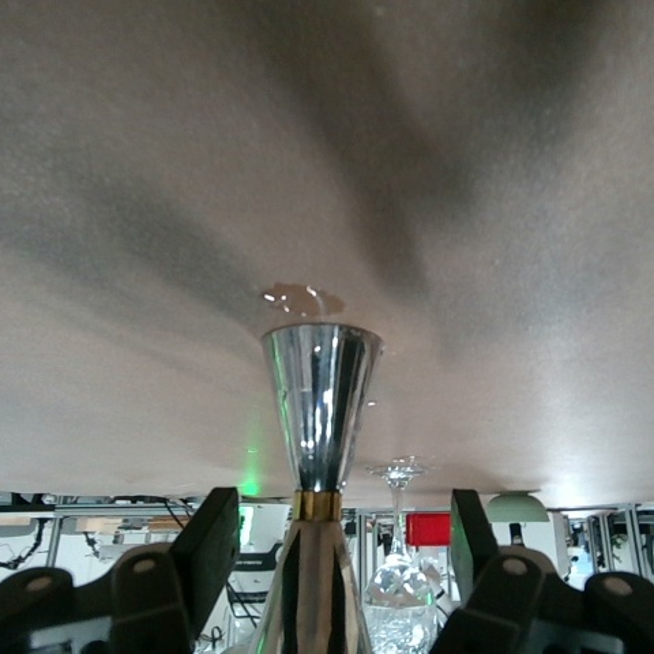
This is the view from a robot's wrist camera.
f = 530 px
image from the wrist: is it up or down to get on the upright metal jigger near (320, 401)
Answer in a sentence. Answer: Seen from the hand camera, aiming at the upright metal jigger near (320, 401) calls for a shift up.
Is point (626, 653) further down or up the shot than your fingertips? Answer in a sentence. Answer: Point (626, 653) is further down in the shot.
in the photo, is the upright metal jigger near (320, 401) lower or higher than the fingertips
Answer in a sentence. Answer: In the photo, the upright metal jigger near (320, 401) appears higher than the fingertips.
